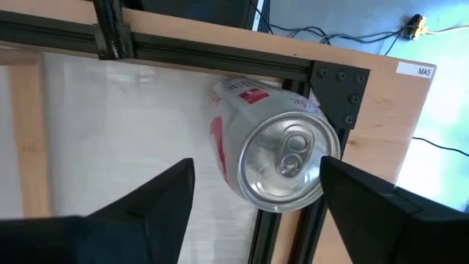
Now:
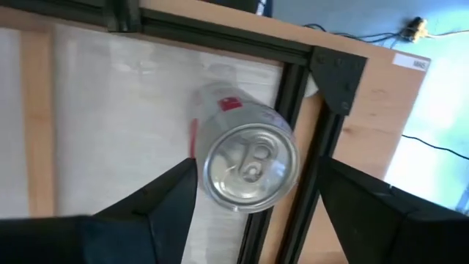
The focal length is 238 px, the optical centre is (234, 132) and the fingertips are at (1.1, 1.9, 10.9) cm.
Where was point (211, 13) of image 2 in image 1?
[204, 33]
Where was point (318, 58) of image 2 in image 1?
[318, 72]
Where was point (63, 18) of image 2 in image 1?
[52, 47]
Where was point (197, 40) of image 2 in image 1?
[193, 62]
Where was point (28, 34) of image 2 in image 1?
[16, 66]
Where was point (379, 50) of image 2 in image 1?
[381, 60]
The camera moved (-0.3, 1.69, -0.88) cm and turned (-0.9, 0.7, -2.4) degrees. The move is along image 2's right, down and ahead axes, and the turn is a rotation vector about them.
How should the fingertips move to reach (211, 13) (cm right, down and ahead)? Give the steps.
Match in image 1: (204, 33)
Lens distortion: small
Corrected for the turn = (204, 33) rotated by (0.9, -0.7, 2.4) degrees = (205, 27)
Shift in y = 27 - 13 = 14 px
Pixels from centre = 27 - 132 = -105 px
Depth = (focal length · move down - pixels from centre · move ahead) / shift = (238 · 1.69 - (-105) · (-0.88)) / 14 = (402.22 - 92.4) / 14 = 309.82 / 14 = 22.1 cm
Right of the camera = (x - centre x) · depth / focal length = (211 - 234) · 22.1 / 238 = -2.1 cm
Down from the camera = (y - centre y) · depth / focal length = (13 - 132) · 22.1 / 238 = -11.1 cm
From the fingertips = (right, down, depth) - fingertips = (-2.1, -11.1, 22.1) - (1.1, 1.9, 10.9) = (-3.2, -13.0, 11.2) cm
Is that point where the fingertips would close? no
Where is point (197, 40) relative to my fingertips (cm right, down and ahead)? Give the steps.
Match in image 1: (193, 62)
Lens distortion: small
Corrected for the turn = (193, 62) rotated by (0.9, -0.7, 2.4) degrees = (193, 56)
Shift in y = 56 - 40 = 16 px
Pixels from centre = 56 - 132 = -76 px
Depth = (focal length · move down - pixels from centre · move ahead) / shift = (238 · 1.69 - (-76) · (-0.88)) / 16 = (402.22 - 66.88) / 16 = 335.34 / 16 = 21.0 cm
Right of the camera = (x - centre x) · depth / focal length = (197 - 234) · 21.0 / 238 = -3.3 cm
Down from the camera = (y - centre y) · depth / focal length = (40 - 132) · 21.0 / 238 = -8.1 cm
From the fingertips = (right, down, depth) - fingertips = (-3.3, -8.1, 21.0) - (1.1, 1.9, 10.9) = (-4.4, -10.0, 10.1) cm
Is that point where the fingertips would close? no
